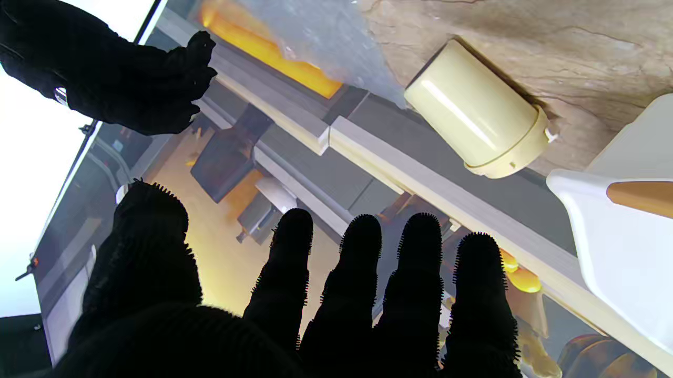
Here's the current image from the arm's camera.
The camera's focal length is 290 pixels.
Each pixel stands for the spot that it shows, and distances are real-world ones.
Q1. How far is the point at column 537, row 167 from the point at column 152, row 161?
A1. roughly 97.1 cm

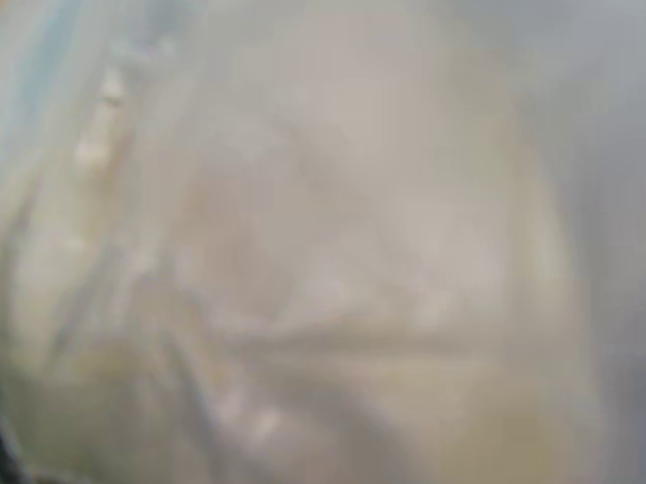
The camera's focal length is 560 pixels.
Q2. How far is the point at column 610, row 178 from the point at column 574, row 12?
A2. roughly 2.7 cm

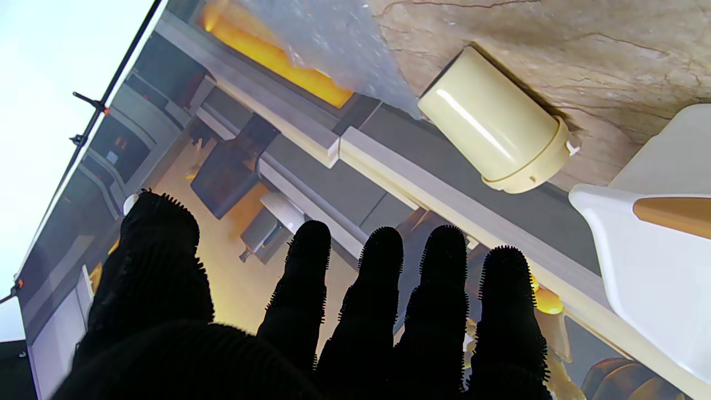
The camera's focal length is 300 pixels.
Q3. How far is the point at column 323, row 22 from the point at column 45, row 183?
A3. roughly 127.2 cm

